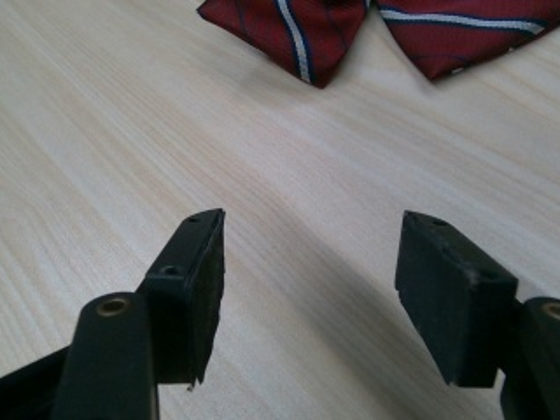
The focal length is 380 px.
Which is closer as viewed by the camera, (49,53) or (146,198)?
(146,198)

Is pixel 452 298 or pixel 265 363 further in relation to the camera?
pixel 265 363

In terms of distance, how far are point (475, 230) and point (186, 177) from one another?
114 millimetres

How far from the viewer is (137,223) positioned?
0.522 ft

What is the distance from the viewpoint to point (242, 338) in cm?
13.6

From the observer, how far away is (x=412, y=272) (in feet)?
0.297

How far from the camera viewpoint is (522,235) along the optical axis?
13.0 centimetres

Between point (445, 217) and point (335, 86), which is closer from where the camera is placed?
point (445, 217)

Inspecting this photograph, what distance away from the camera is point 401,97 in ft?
0.512

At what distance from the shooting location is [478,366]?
0.235 feet

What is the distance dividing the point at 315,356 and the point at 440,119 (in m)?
0.101

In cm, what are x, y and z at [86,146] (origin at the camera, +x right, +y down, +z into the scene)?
(-9.2, -3.0, 17.8)

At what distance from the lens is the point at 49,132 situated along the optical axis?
7.30 inches

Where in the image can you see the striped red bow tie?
(434, 44)

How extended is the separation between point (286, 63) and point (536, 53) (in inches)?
3.92

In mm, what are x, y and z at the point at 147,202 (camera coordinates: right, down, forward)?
(-57, -3, 162)

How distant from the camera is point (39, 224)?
0.550 ft
